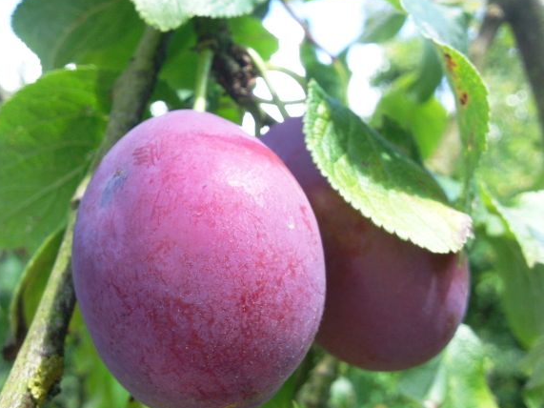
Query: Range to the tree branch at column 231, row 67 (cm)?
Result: 18.6 cm.
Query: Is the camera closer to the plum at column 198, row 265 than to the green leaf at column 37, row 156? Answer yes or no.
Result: Yes.
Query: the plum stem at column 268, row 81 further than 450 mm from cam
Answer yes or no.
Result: No.
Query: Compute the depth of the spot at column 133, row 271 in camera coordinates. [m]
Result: 0.140 m.
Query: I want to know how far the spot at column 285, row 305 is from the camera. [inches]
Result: 5.6 in.
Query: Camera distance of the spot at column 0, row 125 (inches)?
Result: 7.6 in.
